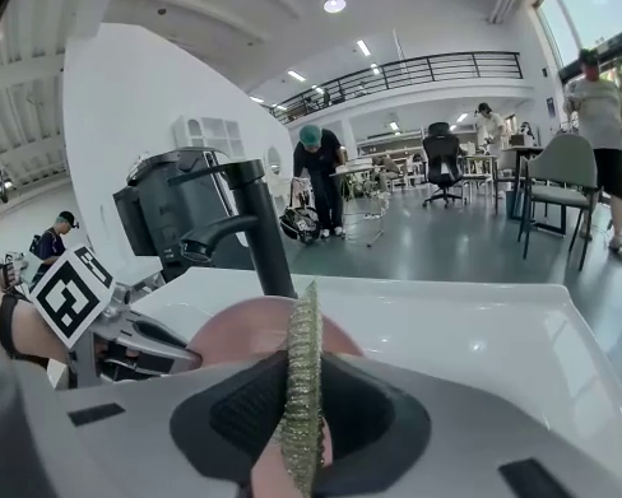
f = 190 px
larger camera distance pixel (343,274) or pixel (380,231): Pixel (380,231).
depth at pixel (151,168): 90 centimetres.
nearer item, pixel (310,171) vs pixel (161,355): Pixel (161,355).
depth at pixel (179,108): 192 centimetres.
